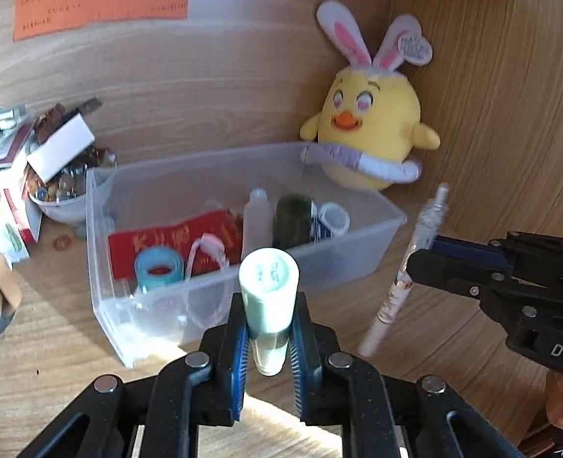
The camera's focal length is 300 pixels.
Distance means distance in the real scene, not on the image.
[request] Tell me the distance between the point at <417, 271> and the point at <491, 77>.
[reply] approximately 0.326 m
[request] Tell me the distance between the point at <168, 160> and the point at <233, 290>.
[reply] approximately 0.156 m
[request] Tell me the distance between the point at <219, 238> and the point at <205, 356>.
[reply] approximately 0.187 m
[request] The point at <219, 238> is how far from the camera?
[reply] approximately 0.263 m
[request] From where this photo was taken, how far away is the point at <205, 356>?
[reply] approximately 0.081 m
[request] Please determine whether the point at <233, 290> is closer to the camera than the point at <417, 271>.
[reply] nope
